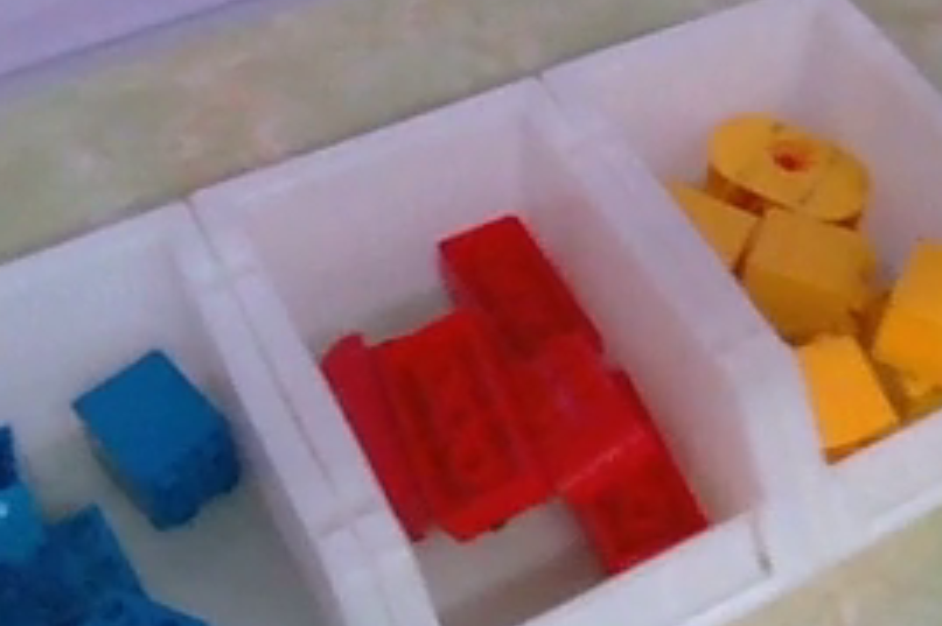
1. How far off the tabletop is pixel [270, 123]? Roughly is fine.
Measured up from the tabletop, pixel [270, 123] is at 0 cm.
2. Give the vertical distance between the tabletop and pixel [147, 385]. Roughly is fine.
Relative to the tabletop, the height of pixel [147, 385] is 4 cm.
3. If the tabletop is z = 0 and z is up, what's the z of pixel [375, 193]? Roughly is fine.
Pixel [375, 193] is 6 cm above the tabletop.
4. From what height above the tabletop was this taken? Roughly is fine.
The lens's height over the tabletop is 40 cm.
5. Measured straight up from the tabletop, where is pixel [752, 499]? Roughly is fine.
Measured up from the tabletop, pixel [752, 499] is at 4 cm.
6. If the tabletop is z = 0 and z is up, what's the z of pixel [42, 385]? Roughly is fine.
Pixel [42, 385] is 3 cm above the tabletop.
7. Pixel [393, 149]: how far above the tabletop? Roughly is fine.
Measured up from the tabletop, pixel [393, 149] is at 8 cm.
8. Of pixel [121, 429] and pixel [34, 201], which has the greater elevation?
The one that's higher is pixel [121, 429].
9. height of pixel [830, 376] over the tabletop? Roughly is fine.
Pixel [830, 376] is 4 cm above the tabletop.
